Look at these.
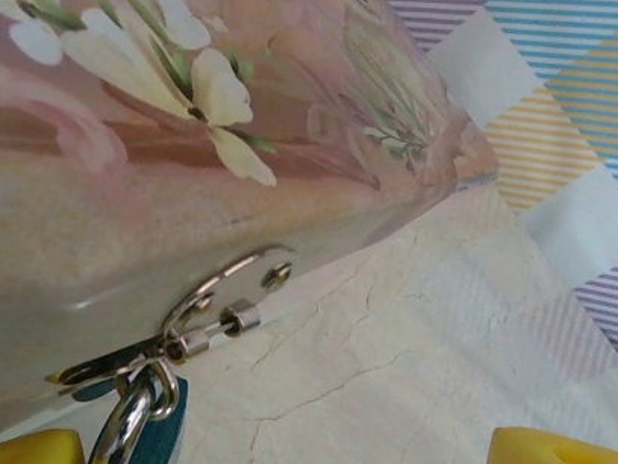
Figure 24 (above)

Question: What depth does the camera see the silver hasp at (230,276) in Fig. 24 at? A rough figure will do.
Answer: 87 mm

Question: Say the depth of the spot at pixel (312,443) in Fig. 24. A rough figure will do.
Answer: 179 mm

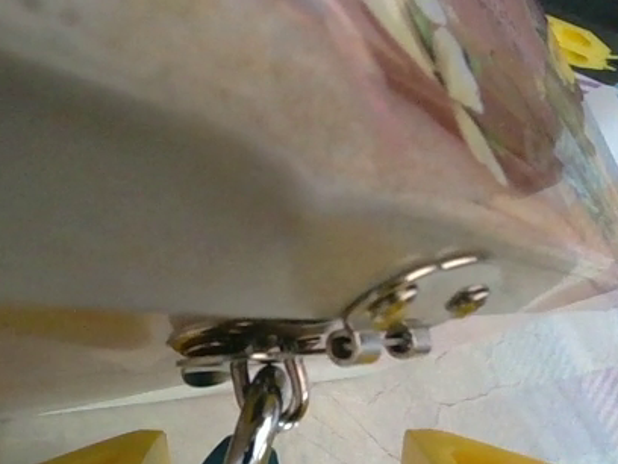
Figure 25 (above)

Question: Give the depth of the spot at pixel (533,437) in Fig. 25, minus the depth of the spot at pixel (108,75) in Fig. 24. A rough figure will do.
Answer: 196 mm

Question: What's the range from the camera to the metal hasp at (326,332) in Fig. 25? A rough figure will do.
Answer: 83 mm

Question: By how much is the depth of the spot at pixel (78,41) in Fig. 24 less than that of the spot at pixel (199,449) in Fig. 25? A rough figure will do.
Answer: 47 mm

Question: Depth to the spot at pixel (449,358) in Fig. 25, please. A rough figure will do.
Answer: 236 mm

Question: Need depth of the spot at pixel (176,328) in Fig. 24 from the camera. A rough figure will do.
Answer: 87 mm

